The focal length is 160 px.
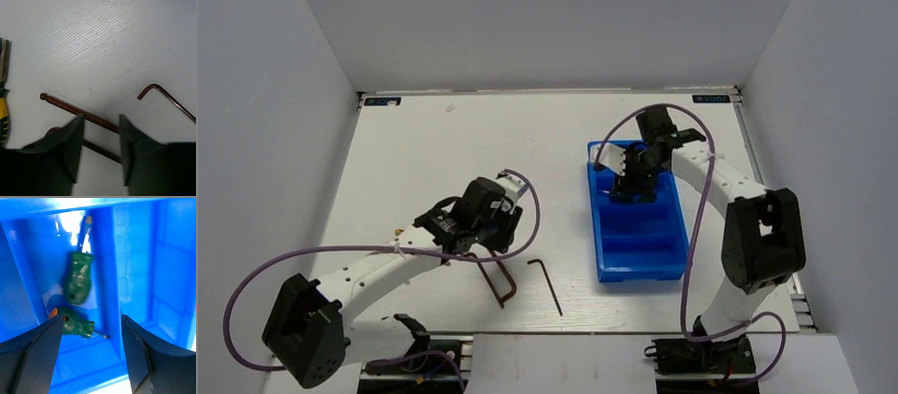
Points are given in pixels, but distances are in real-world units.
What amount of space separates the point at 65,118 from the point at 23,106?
0.211ft

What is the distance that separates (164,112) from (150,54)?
90 millimetres

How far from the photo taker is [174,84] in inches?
8.98

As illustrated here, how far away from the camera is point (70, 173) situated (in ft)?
0.32

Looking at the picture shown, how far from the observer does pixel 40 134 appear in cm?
24.7

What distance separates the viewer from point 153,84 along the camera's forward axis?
0.23m

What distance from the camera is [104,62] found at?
0.23 m

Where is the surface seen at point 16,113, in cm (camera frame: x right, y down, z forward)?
(-12.0, 2.3, 24.1)

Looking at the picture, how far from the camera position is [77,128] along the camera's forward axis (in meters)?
0.11

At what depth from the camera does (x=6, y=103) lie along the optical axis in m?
0.24

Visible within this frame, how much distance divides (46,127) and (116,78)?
12.7 cm

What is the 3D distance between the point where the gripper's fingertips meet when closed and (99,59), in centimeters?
10.4

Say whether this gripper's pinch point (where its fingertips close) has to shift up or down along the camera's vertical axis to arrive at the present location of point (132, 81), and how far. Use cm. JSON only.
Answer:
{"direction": "up", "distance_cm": 4.2}

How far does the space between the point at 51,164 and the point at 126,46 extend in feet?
0.63

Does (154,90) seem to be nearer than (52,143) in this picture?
No

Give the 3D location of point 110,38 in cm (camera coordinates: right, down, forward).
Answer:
(1.7, -8.2, 21.8)

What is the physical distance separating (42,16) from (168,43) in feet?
0.57

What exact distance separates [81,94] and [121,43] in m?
0.09

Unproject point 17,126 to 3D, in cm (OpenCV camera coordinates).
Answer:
(-12.0, 4.3, 24.5)

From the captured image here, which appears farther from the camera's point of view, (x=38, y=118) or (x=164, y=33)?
(x=38, y=118)

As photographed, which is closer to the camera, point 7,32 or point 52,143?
point 52,143

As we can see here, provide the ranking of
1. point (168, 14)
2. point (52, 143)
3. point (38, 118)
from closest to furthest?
1. point (52, 143)
2. point (168, 14)
3. point (38, 118)

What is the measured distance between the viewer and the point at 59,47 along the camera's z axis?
0.730ft

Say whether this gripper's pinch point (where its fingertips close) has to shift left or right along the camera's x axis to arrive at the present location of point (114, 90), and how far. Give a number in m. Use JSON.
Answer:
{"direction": "right", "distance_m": 0.021}

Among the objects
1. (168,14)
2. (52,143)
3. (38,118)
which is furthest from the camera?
(38,118)

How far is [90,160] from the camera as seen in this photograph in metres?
0.25

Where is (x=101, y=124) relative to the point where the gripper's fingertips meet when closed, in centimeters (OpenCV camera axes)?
(0.1, 2.1, 8.7)
